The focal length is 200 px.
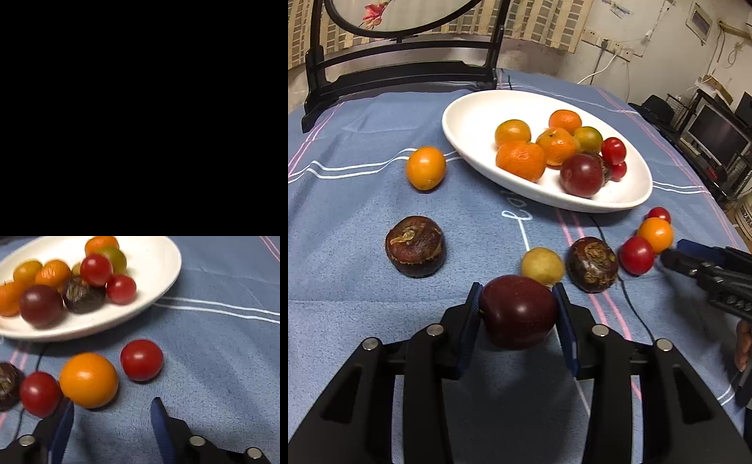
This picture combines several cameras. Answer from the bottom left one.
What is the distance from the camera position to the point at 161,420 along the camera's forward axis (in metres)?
0.099

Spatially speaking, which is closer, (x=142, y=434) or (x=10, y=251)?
(x=142, y=434)

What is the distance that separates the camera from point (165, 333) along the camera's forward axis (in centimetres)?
17.9

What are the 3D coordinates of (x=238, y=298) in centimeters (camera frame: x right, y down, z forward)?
(11.5, -5.9, 20.7)

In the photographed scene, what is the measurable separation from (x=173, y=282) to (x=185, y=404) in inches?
4.07

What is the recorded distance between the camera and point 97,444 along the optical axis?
121 mm

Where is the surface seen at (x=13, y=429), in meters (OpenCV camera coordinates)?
(-0.097, 0.063, 0.125)

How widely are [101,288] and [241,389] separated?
0.151 m

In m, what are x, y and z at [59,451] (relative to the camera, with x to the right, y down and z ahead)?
(-0.034, 0.045, 0.076)

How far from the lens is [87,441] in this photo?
0.400 ft

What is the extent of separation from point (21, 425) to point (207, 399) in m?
0.142

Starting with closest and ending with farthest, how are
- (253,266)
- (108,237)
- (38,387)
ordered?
(38,387), (108,237), (253,266)

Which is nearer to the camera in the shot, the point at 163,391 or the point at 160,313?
the point at 163,391

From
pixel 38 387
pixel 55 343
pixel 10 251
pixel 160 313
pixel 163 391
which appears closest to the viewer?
pixel 38 387

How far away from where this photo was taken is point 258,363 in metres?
0.153

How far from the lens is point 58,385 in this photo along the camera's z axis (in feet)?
0.430

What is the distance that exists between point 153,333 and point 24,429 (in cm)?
13.4

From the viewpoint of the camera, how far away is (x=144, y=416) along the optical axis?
5.26 inches

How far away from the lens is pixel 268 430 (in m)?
0.117

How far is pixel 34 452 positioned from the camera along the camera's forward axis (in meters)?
0.066

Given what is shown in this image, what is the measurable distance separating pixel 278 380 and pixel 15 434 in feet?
0.710

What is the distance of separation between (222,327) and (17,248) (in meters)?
0.433
